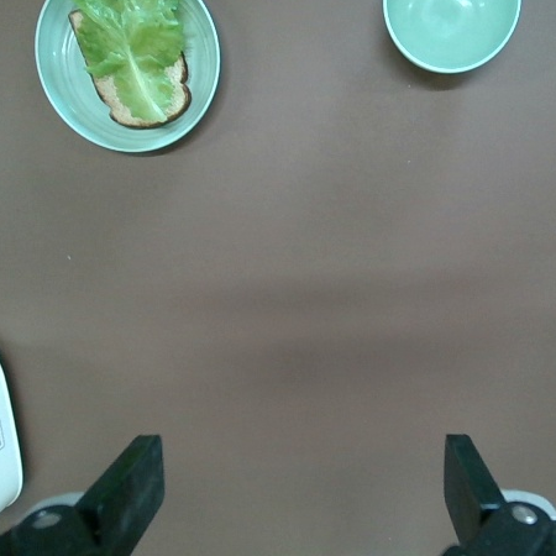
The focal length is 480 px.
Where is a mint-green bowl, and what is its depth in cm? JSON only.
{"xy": [451, 14], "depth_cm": 50.4}
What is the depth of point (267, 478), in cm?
61.4
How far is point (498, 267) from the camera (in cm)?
55.8
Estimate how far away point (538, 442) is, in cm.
59.5
